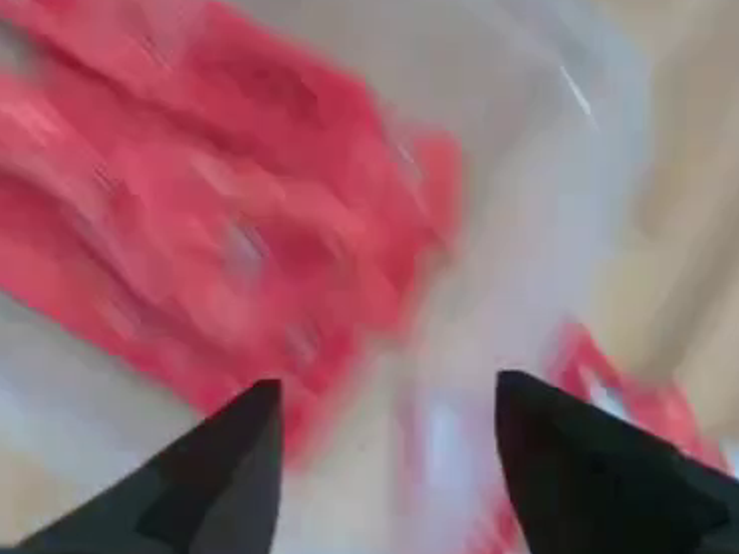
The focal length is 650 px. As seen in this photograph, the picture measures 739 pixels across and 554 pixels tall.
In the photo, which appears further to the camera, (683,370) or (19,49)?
(683,370)

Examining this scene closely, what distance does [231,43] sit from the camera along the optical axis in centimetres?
21.3

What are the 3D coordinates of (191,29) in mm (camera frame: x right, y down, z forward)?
(-58, -80, 211)

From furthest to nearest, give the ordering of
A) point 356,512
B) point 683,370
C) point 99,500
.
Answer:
point 683,370 > point 356,512 > point 99,500

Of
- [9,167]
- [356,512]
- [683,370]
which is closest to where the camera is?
[9,167]

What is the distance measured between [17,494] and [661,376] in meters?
0.244

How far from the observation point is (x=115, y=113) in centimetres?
19.6

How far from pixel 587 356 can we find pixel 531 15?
14.6cm

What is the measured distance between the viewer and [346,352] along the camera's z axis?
0.732ft

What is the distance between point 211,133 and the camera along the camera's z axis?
0.207 m

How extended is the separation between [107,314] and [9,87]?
76 mm

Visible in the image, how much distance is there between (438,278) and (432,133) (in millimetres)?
57

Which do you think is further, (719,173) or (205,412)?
(719,173)

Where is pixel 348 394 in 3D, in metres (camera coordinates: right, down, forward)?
(-0.008, 0.041, 0.224)

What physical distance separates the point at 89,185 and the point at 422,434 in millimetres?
138

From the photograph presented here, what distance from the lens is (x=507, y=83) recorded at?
27.4 cm

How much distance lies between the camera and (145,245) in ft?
0.623

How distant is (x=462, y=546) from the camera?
0.752ft

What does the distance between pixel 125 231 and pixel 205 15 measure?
0.079m

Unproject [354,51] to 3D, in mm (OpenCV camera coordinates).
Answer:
(-6, -86, 251)

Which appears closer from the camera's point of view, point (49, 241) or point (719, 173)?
point (49, 241)

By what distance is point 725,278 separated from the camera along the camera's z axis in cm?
29.9

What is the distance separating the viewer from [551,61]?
0.936ft
